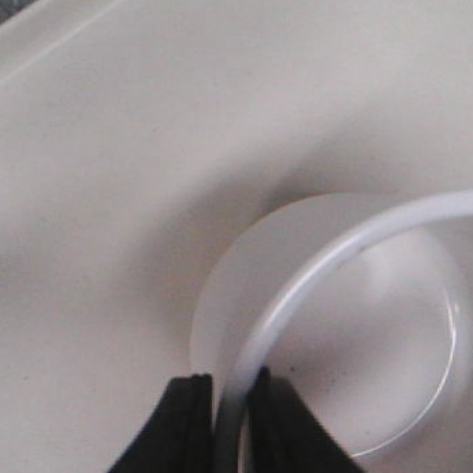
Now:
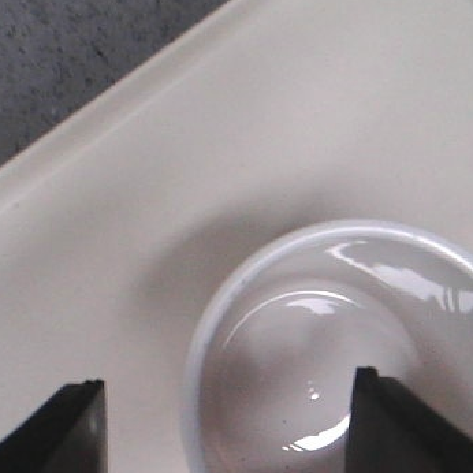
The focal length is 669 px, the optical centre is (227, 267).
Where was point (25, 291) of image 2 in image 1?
out of view
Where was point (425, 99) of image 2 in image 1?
[472, 0]
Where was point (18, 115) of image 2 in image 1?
out of view
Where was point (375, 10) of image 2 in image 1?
out of view
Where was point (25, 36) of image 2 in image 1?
out of view
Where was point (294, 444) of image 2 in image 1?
hidden
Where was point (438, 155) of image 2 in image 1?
out of view
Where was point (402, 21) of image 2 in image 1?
out of view
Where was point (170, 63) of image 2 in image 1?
out of view
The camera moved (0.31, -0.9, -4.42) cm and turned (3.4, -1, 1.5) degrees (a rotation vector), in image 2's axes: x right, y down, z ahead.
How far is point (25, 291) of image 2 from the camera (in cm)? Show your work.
In image 1: out of view, so can't triangulate
Depth by eye: about 25.1 cm
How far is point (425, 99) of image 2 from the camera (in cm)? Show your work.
In image 1: (472, 0)
Lens distortion: small
Without the rotation = (472, 0) rotated by (-3.4, 1, -1.5) degrees = (473, 37)
Parallax in y = 37 - 99 = -62 px
Pixels from centre = 37 - 267 = -230 px
Depth = (focal length * move down - pixels from centre * move ahead) / parallax = (669 * (-0.9) - (-230) * (-4.42)) / (-62) = (-602.1 - 1016.6) / (-62) = -1618.7 / (-62) = 26.1 cm
